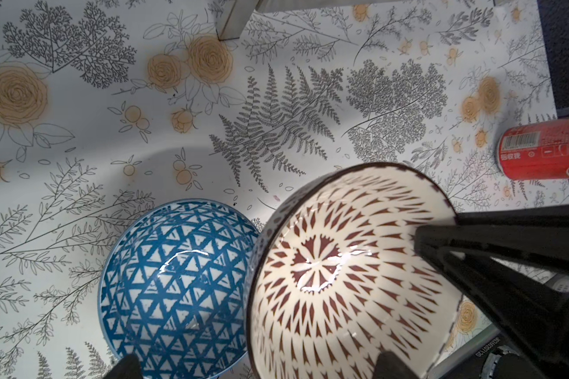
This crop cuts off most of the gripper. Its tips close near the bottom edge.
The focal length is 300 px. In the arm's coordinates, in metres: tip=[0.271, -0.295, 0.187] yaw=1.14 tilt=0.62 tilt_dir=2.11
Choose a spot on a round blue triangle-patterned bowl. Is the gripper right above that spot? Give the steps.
Round blue triangle-patterned bowl: pixel (176, 268)
Spot straight below the gripper: (182, 269)
Error right in the picture ≈ -0.006 m
Error up in the picture ≈ 0.001 m
Picture right, in the arm's axes = (cos(yaw), sin(yaw)) = (cos(1.14), sin(1.14)) = (0.418, 0.909)
Picture up, in the arm's axes = (-sin(yaw), cos(yaw)) = (-0.909, 0.418)
Move = error right · picture right + error up · picture up = -0.006 · (0.418, 0.909) + 0.001 · (-0.909, 0.418) = (-0.003, -0.005) m
New position = tip + move = (0.271, -0.295) + (-0.003, -0.005) = (0.268, -0.300) m
Length of the move = √((-0.003)² + (-0.005)²) = 0.006 m
Lined up (within 0.02 m)? 0.006 < 0.02, so yes
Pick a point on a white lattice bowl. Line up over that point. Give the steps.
White lattice bowl: pixel (345, 297)
Spot straight below the gripper: (182, 269)
Error right in the picture ≈ 0.078 m
Error up in the picture ≈ -0.002 m
Picture right, in the arm's axes = (cos(yaw), sin(yaw)) = (cos(1.14), sin(1.14)) = (0.418, 0.909)
Picture up, in the arm's axes = (-sin(yaw), cos(yaw)) = (-0.909, 0.418)
Move = error right · picture right + error up · picture up = 0.078 · (0.418, 0.909) + (-0.002) · (-0.909, 0.418) = (0.034, 0.070) m
New position = tip + move = (0.271, -0.295) + (0.034, 0.070) = (0.305, -0.225) m
Length of the move = √(0.034² + 0.070²) = 0.078 m
Already lined up (within 0.02 m)? 0.078 ≥ 0.02, so no
